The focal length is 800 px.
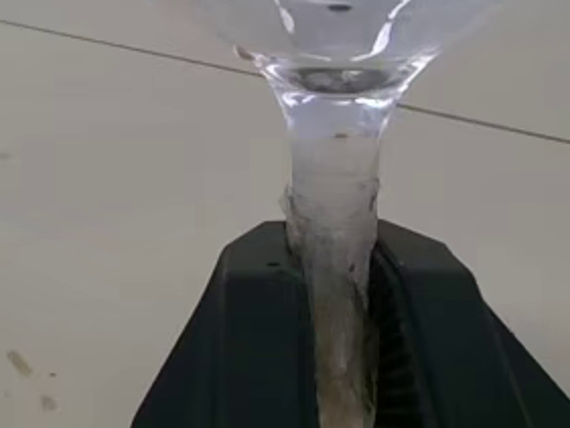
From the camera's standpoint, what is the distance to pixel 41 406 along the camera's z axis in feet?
0.532

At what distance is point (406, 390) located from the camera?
0.070 metres

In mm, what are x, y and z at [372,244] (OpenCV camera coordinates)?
(9, 3, 87)

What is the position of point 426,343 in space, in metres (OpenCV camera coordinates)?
(0.012, 0.011, 0.071)

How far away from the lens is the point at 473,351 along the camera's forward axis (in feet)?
0.233

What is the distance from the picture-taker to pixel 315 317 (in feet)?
0.282

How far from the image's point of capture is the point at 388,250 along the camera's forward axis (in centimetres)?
8.7

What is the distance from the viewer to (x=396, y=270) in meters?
0.083

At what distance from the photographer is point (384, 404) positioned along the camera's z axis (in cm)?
7.7

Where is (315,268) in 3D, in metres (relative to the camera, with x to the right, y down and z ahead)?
(0.003, 0.006, 0.085)

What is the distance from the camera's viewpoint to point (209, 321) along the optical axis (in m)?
0.074

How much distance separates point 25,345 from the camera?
178 mm
